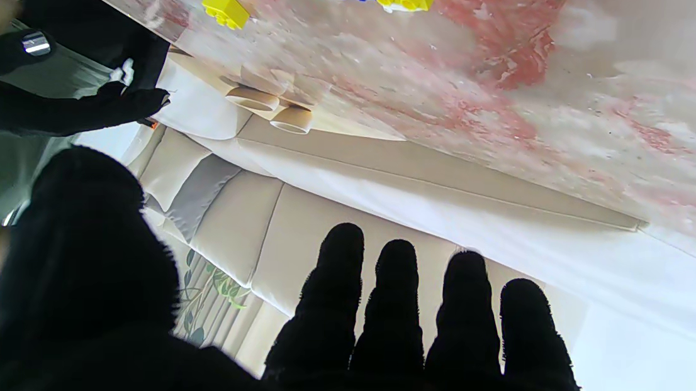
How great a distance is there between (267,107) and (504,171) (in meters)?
0.552

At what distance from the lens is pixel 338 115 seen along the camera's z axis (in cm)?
64.2

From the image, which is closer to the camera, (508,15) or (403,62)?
(508,15)

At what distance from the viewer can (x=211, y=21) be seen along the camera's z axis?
0.455 meters

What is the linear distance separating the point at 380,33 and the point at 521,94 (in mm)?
121

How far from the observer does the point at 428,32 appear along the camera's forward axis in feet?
0.785

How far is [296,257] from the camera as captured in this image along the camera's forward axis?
63.9 cm

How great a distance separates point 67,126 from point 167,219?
598 millimetres

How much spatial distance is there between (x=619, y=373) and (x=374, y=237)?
0.360 meters

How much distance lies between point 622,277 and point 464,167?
0.248 m

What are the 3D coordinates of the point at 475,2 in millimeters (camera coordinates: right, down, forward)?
(72, -109, 187)

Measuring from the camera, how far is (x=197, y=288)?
735mm

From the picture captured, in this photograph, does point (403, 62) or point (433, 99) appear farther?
point (433, 99)

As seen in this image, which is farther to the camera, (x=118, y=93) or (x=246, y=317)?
(x=246, y=317)

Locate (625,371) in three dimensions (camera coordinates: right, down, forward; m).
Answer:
(0.322, 0.205, 0.379)

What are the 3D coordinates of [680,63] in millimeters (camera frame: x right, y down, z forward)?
(164, -65, 156)

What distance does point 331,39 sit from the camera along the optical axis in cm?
32.6

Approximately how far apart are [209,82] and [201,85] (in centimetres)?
2.8

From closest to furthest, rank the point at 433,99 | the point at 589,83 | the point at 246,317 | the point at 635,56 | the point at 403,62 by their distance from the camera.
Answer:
the point at 635,56, the point at 589,83, the point at 403,62, the point at 433,99, the point at 246,317

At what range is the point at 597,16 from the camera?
15.5 cm

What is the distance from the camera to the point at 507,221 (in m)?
0.478

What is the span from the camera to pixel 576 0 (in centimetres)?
15.3

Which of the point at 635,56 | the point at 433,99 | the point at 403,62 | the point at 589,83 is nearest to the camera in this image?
the point at 635,56
